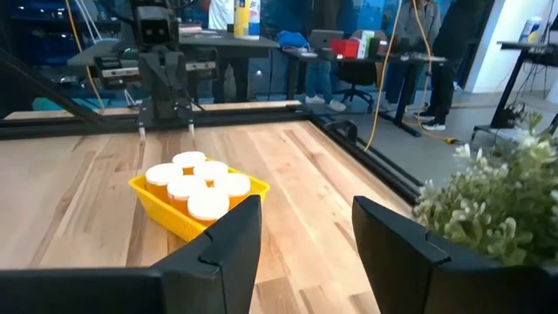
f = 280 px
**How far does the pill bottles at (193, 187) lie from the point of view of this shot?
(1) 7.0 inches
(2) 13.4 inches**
(2)

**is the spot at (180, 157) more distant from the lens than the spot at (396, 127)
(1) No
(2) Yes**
(1)

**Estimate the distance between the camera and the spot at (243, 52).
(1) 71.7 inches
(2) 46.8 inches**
(2)

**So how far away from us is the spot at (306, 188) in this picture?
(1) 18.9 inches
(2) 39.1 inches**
(1)

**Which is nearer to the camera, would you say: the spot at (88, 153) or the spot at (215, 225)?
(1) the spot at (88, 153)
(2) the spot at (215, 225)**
(2)

